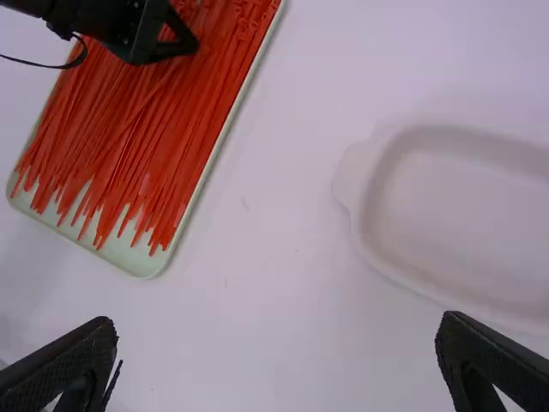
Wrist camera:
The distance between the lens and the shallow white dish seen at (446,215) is 30.0 centimetres.
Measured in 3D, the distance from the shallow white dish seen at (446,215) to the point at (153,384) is 33.4 centimetres.
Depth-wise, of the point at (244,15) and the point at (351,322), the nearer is the point at (351,322).
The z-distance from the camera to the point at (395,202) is 31.3 centimetres.
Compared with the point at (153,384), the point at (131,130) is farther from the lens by 5.4 centimetres.
